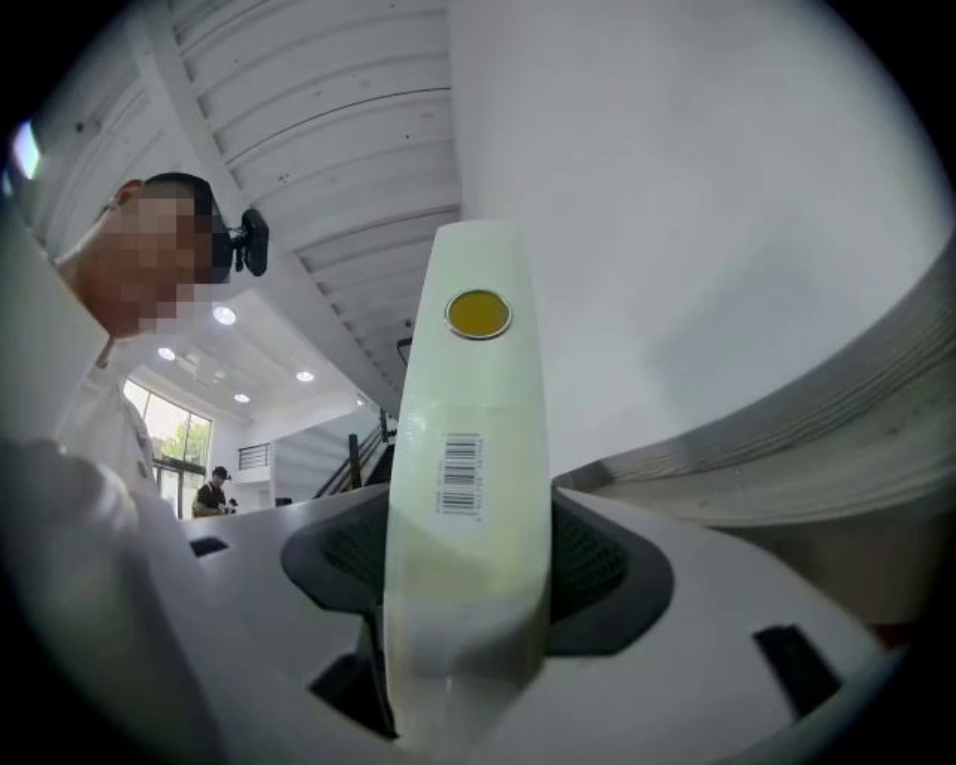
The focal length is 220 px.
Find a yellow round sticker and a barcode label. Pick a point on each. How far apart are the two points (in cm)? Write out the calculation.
Yellow round sticker: at (478, 314), depth ≈ 10.1 cm
Barcode label: at (462, 475), depth ≈ 7.7 cm
Gap in the image plane ≈ 6.5 cm
Depth gap = 10.1 − 7.7 = 2.4 cm
Straight-line distance = √(gap in the image plane² + depth gap²) = √(6.5² + 2.4²) = 6.9 cm
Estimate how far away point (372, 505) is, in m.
0.07
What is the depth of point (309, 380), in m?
6.68
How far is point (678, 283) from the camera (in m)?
0.20
